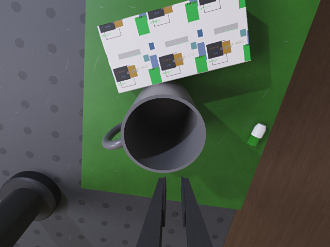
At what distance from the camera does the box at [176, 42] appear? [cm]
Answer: about 20.9 cm
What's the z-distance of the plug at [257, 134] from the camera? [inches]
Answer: about 11.2 in
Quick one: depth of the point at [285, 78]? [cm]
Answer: about 26.9 cm
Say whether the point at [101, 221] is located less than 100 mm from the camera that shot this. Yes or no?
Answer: no
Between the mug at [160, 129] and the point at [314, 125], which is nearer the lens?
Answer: the mug at [160, 129]
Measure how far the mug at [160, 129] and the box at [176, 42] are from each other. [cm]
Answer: about 12.8 cm
